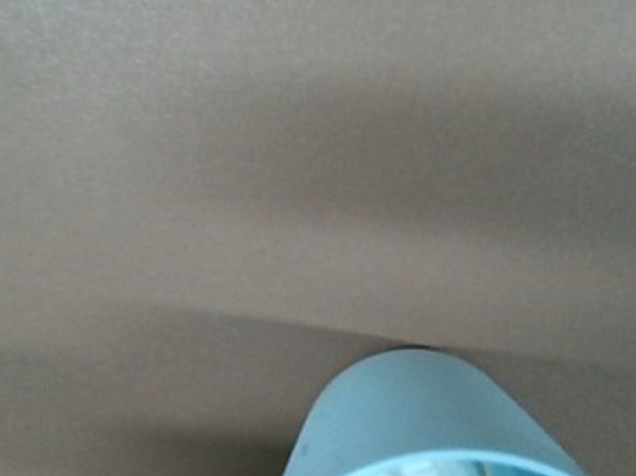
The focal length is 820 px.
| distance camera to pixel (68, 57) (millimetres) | 201 |
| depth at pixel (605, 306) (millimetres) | 213 |
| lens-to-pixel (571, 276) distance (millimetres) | 211 |
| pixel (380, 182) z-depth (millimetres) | 207 |
